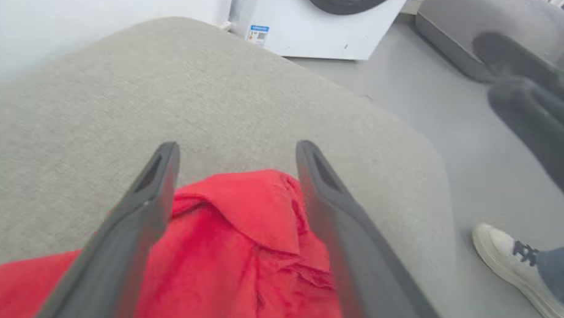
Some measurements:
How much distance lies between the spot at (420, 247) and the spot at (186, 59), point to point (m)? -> 0.35
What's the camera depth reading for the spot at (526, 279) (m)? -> 0.77
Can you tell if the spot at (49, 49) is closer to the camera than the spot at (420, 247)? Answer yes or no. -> No.
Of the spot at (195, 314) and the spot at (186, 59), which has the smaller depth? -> spot at (195, 314)
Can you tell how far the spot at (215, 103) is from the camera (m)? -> 0.34
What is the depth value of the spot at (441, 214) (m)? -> 0.35
